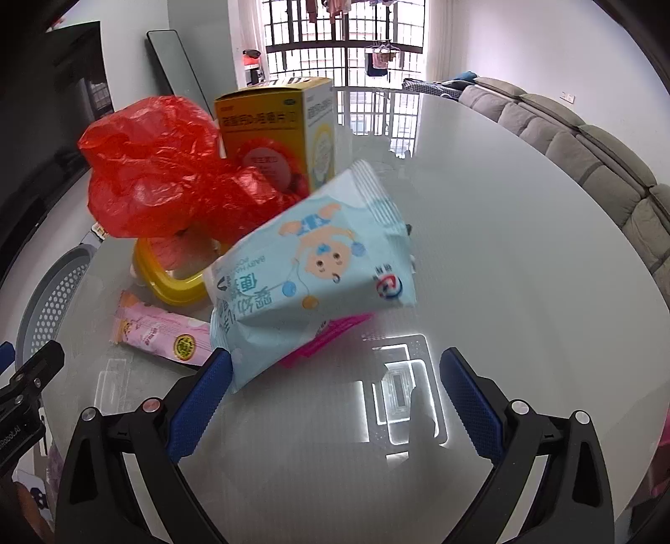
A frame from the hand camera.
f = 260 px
How much extra distance from the camera does the bench at (503, 259) have compared with the red plastic bag at (168, 171)?
about 8.0 cm

The surface at (192, 477) is how far from the camera?
about 9.0 cm

Length of the straight line joining the surface at (325, 407) and the pale blue wipes packet at (310, 272)?
about 7.2 cm

How far does the camera sit from the pale blue wipes packet at (310, 272)?
about 9.3 cm

Estimate how far from the lens the surface at (448, 157) is.
about 31.5 cm

Which is more close to camera, the hard rectangular ceiling-light glare at (404, 391) or the surface at (457, 188)?
the hard rectangular ceiling-light glare at (404, 391)

Estimate the real-world distance between the red plastic bag at (168, 171) and the bench at (503, 259).
about 24.6 cm

Find the depth of the surface at (305, 88).
about 10.8 cm

